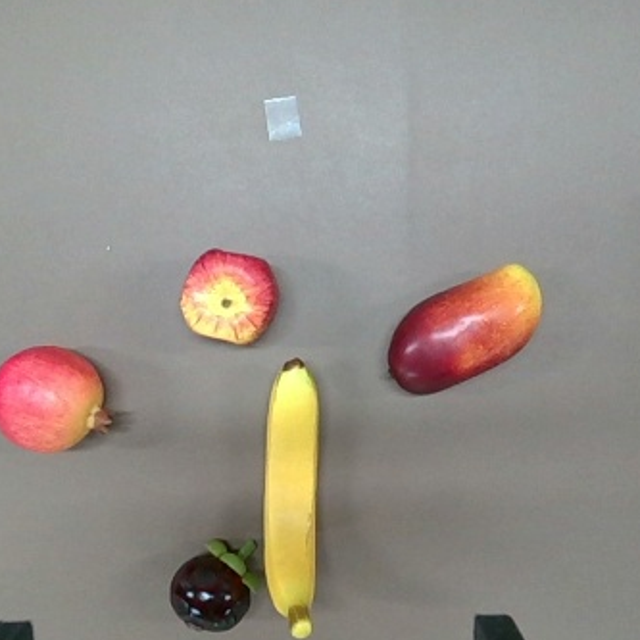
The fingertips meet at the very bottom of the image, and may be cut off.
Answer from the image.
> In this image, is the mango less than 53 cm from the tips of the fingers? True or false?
true
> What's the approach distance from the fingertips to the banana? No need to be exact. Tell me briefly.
That'd be 37 cm.
